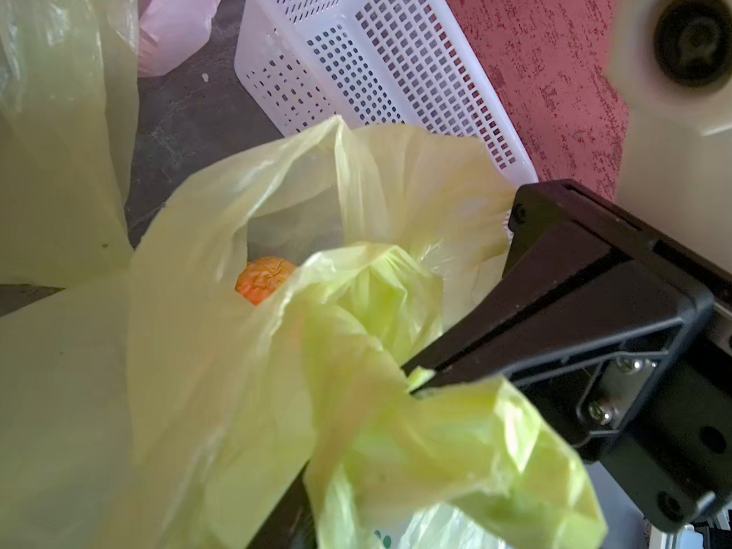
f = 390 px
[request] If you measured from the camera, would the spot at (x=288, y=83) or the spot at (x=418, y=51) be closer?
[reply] The spot at (x=288, y=83).
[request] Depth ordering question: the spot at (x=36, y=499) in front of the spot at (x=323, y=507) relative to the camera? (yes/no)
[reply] No.
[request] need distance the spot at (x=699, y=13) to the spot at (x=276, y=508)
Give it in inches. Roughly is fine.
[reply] About 5 inches.
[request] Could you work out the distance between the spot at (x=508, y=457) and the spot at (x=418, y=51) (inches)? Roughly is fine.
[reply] About 19 inches.
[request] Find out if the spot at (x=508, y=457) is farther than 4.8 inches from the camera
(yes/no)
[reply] No.
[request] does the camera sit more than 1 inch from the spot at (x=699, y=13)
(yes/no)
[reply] Yes.
